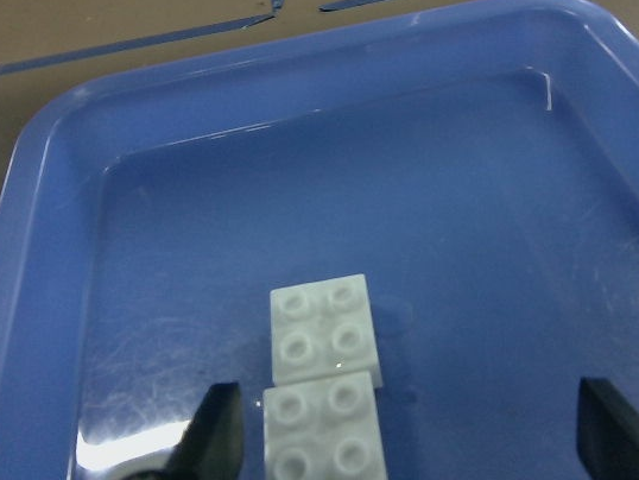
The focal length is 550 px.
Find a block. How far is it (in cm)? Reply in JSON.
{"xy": [322, 330], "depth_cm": 17.3}
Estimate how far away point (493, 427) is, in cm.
16.8
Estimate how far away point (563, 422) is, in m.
0.167
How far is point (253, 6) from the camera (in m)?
0.344
